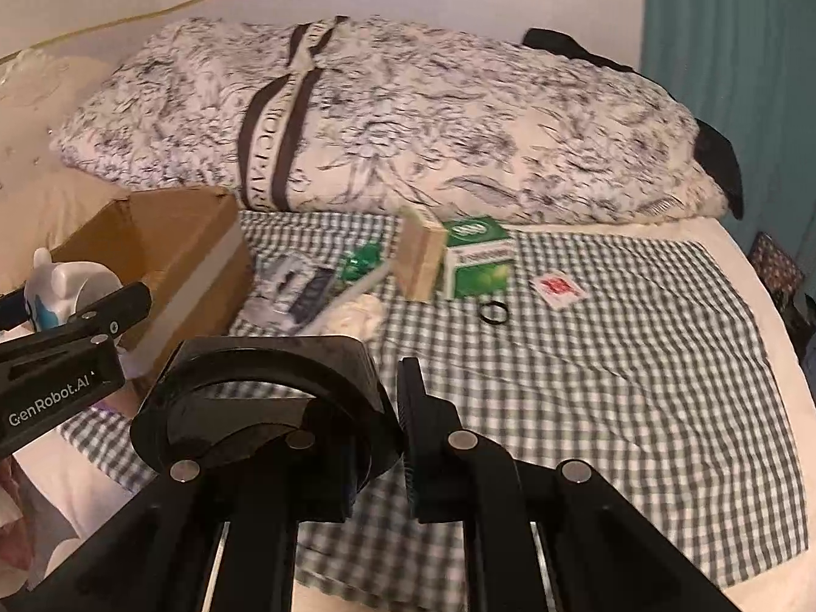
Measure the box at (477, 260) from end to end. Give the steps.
Real size ≈ 10.1 cm
Opposite edges: (477, 217), (477, 294)
Apparent size = 294 - 217 = 77 px
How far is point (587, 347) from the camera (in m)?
0.390
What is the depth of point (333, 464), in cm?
7.4
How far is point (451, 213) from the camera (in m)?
0.603
